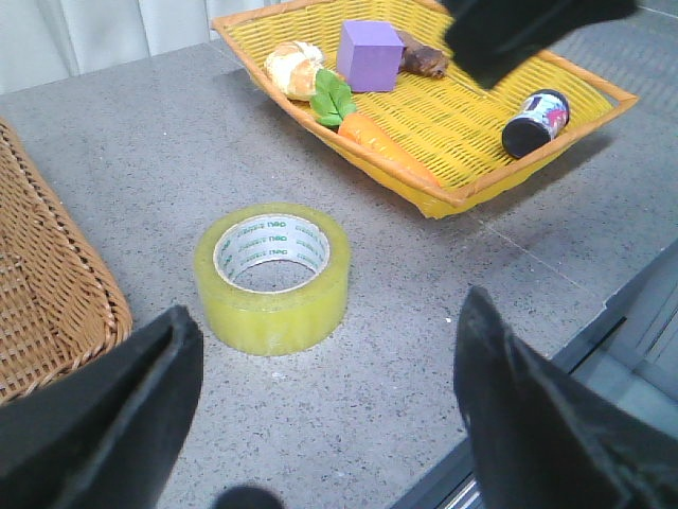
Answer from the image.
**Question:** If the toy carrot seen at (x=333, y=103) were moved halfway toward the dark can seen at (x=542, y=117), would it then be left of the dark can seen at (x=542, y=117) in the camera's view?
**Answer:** yes

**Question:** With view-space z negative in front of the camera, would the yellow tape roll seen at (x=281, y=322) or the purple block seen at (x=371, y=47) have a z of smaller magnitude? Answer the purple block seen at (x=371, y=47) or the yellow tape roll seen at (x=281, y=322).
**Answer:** the yellow tape roll

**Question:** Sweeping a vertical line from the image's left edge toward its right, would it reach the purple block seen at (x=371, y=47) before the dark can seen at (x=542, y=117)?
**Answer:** yes

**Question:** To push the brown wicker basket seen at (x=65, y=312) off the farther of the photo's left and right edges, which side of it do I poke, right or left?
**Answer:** left

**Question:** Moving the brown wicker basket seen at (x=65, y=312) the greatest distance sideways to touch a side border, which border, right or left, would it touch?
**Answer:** right

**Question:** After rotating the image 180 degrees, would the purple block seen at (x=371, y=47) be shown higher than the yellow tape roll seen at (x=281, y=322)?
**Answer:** no

